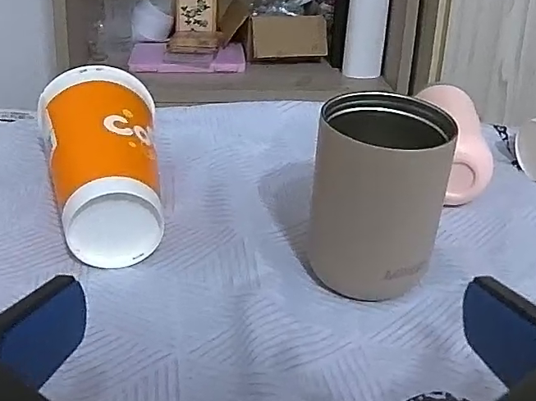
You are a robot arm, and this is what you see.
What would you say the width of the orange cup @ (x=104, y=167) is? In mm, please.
68 millimetres
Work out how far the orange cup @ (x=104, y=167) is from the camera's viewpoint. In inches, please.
13.3 inches
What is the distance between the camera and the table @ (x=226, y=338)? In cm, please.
30.2 centimetres
